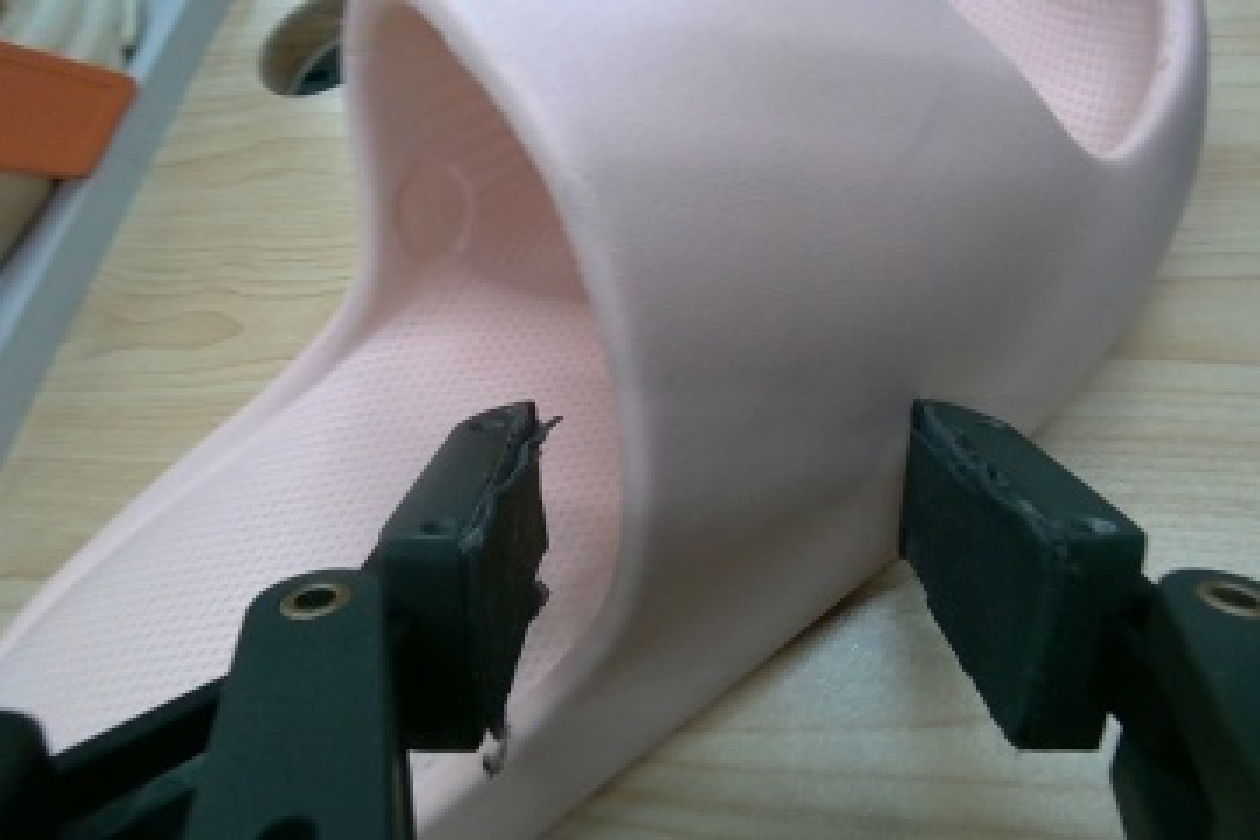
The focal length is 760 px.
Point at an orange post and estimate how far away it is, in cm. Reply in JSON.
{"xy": [22, 110], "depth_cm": 19.5}
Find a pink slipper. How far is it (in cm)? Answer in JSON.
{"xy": [750, 218], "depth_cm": 7.6}
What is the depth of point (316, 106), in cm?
22.4
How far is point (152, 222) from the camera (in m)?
0.218
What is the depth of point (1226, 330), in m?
0.137
